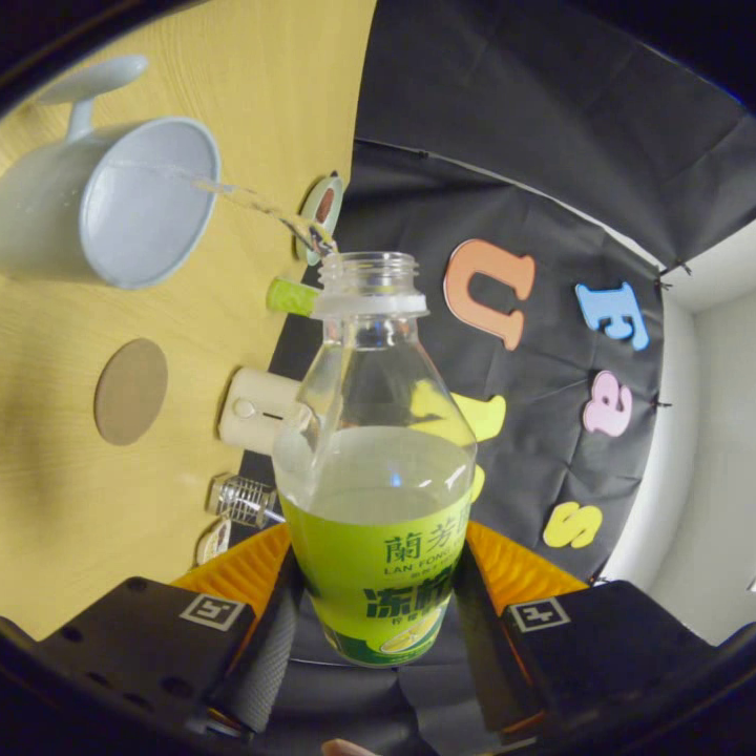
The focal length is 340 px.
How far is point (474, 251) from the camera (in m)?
0.86
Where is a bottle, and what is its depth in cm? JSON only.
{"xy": [377, 444], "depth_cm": 8.6}
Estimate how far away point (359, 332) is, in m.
0.09
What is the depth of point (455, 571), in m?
0.11
